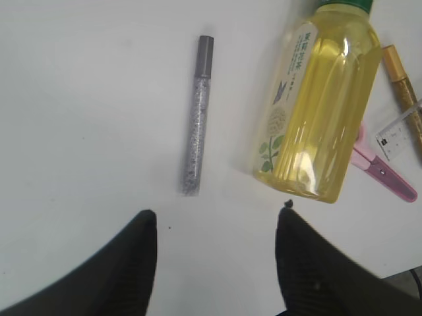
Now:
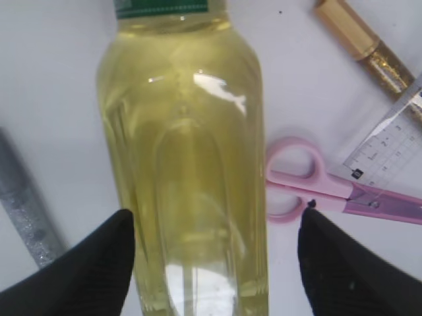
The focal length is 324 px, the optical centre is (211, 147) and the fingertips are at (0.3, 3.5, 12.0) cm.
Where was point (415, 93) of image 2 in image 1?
[416, 109]
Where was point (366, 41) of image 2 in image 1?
[402, 72]
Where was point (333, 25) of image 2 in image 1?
[389, 59]
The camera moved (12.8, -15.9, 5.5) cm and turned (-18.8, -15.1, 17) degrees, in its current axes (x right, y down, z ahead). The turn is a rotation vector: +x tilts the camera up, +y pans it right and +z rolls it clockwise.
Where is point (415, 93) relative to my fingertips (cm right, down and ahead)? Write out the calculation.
Match in image 1: (416, 109)
Lens distortion: small
Corrected for the turn = (416, 109) rotated by (18.8, 15.1, -17) degrees = (563, -139)
Shift in y = -139 - 93 = -232 px
Pixels from centre = -139 - 147 = -286 px
Depth = (focal length * move down - pixels from centre * move ahead) / shift = (324 * (-15.9) - (-286) * 5.5) / (-232) = (-5151.6 - (-1573)) / (-232) = -3578.6 / (-232) = 15.4 cm
Right of the camera = (x - centre x) * depth / focal length = (415 - 211) * 15.4 / 324 = 9.7 cm
Down from the camera = (y - centre y) * depth / focal length = (93 - 147) * 15.4 / 324 = -2.6 cm
From the fingertips = (right, down, depth) - fingertips = (9.7, -2.6, 15.4) - (0.3, 3.5, 12.0) = (9.4, -6.1, 3.4) cm
If I closed now, would that point be between the fingertips? no
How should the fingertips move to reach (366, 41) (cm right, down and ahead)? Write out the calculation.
Match in image 1: (402, 72)
Lens distortion: small
Corrected for the turn = (402, 72) rotated by (18.8, 15.1, -17) degrees = (535, -192)
Shift in y = -192 - 41 = -233 px
Pixels from centre = -192 - 147 = -339 px
Depth = (focal length * move down - pixels from centre * move ahead) / shift = (324 * (-15.9) - (-339) * 5.5) / (-233) = (-5151.6 - (-1864.5)) / (-233) = -3287.1 / (-233) = 14.1 cm
Right of the camera = (x - centre x) * depth / focal length = (366 - 211) * 14.1 / 324 = 6.7 cm
Down from the camera = (y - centre y) * depth / focal length = (41 - 147) * 14.1 / 324 = -4.6 cm
From the fingertips = (right, down, depth) - fingertips = (6.7, -4.6, 14.1) - (0.3, 3.5, 12.0) = (6.4, -8.1, 2.1) cm
If I closed now, would that point be between the fingertips? no
